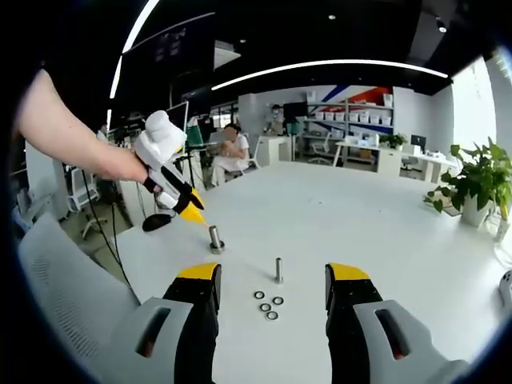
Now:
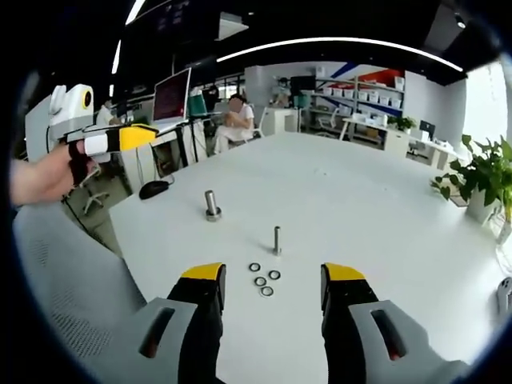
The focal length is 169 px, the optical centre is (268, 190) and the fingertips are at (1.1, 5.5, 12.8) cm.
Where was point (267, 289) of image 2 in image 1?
[272, 314]
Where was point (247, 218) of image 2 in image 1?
[249, 250]
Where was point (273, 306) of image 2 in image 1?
[277, 329]
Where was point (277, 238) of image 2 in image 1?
[278, 268]
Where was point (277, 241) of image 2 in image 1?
[278, 270]
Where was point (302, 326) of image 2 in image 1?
[306, 343]
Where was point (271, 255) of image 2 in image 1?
[274, 283]
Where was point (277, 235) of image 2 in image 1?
[278, 265]
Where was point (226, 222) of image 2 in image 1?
[230, 254]
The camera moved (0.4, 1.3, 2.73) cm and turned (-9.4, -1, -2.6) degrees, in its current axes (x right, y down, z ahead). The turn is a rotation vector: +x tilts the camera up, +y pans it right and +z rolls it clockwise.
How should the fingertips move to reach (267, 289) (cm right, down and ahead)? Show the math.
Same point in image 1: (272, 314)
Lens distortion: too large to triangulate
Estimated depth ≈ 22.0 cm
Right of the camera ≈ -0.2 cm
Down from the camera ≈ 14.7 cm
Offset = (right, down, depth) - fingertips = (-0.2, 14.7, 22.0) - (1.1, 5.5, 12.8) = (-1.3, 9.2, 9.2) cm
Between the fingers? no
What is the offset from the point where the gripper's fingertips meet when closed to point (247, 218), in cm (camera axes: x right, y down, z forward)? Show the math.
Same point in image 1: (249, 250)
Lens distortion: small
Without the rotation = (249, 250) rotated by (9.4, 1, 2.6) degrees = (251, 219)
Disparity in x = 251 - 247 = 4 px, too small to triangulate
Estimated depth ≈ 36.7 cm
Right of the camera ≈ -4.7 cm
Down from the camera ≈ 6.2 cm
Offset = (right, down, depth) - fingertips = (-4.7, 6.2, 36.7) - (1.1, 5.5, 12.8) = (-5.8, 0.7, 23.9) cm
Between the fingers? no
